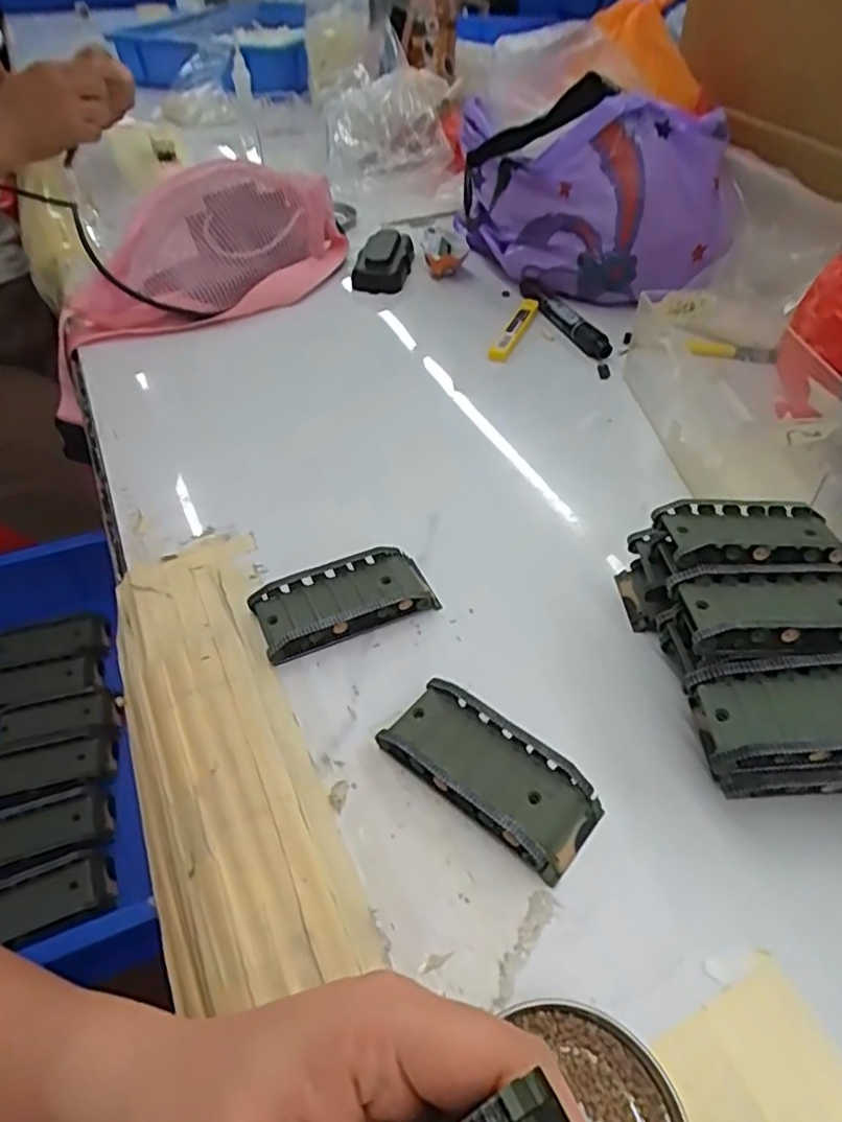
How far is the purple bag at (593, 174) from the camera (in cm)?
61.1
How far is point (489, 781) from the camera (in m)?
0.295
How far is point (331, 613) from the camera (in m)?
0.363
